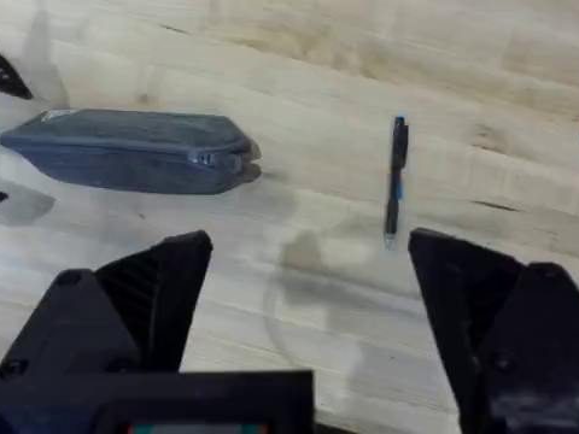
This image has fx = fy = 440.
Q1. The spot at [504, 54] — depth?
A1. 0.48 metres

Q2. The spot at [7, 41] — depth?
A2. 0.50 metres

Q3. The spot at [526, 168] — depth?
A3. 0.47 metres

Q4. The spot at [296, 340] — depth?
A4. 0.48 metres

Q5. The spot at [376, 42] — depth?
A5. 0.48 metres

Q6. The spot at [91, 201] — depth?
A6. 0.49 metres

